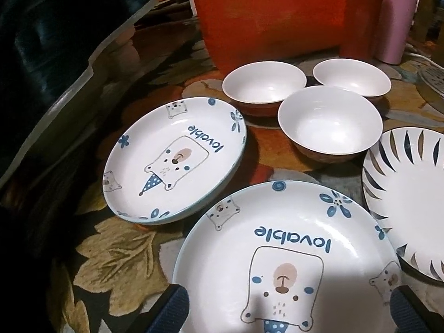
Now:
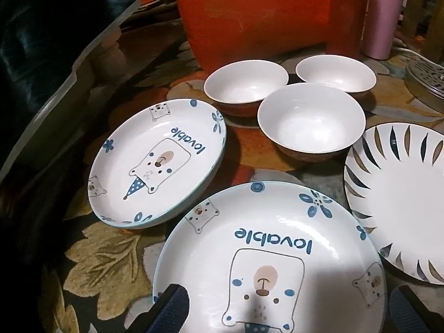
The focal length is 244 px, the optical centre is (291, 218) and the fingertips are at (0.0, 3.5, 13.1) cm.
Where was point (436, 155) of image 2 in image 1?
out of view
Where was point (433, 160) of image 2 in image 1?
out of view
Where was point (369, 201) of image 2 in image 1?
[385, 203]
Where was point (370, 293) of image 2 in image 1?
[387, 291]
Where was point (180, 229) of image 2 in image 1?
[200, 225]
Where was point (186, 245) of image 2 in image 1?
[206, 242]
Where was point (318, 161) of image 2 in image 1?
[337, 163]
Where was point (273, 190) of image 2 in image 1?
[294, 189]
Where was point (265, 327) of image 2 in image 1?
[284, 324]
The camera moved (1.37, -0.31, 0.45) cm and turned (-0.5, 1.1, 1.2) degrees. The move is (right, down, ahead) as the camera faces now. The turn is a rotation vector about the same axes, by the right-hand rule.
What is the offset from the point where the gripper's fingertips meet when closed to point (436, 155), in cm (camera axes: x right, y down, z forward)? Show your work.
Same point in image 1: out of view, so can't triangulate
Depth ≈ 26.5 cm
Right of the camera ≈ 18.6 cm
Down from the camera ≈ -8.2 cm
Offset = (right, down, depth) − fingertips = (18.6, -8.2, 26.5) − (0.0, 3.5, 13.1) = (18.6, -11.7, 13.4) cm
Between the fingers? no
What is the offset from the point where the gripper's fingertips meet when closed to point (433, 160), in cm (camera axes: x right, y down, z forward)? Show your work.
Same point in image 1: out of view, so can't triangulate
Depth ≈ 26.5 cm
Right of the camera ≈ 18.0 cm
Down from the camera ≈ -7.4 cm
Offset = (right, down, depth) − fingertips = (18.0, -7.4, 26.5) − (0.0, 3.5, 13.1) = (18.0, -10.9, 13.4) cm
Between the fingers? no
